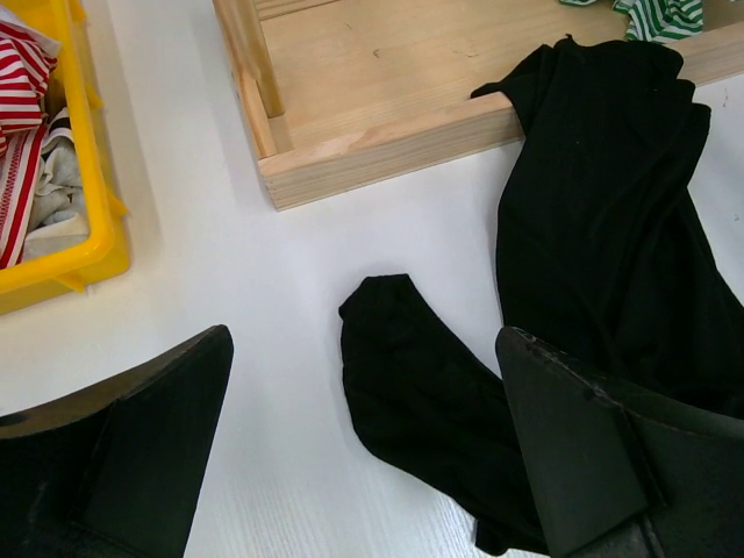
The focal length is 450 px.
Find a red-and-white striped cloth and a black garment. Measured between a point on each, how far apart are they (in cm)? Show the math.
Red-and-white striped cloth: at (27, 66), depth ~ 32.2 cm
Black garment: at (608, 276), depth ~ 33.7 cm
Gap in the image plane ~ 45.0 cm
Depth gap = 33.7 - 32.2 = 1.5 cm
Distance = sqrt(gap in the image plane**2 + depth gap**2) = sqrt(45.0**2 + 1.5**2) = 45.0 cm
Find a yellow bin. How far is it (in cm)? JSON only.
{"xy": [31, 281], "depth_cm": 31.0}
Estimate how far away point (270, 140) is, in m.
0.35
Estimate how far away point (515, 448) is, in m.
0.29
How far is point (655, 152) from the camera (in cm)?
35.0
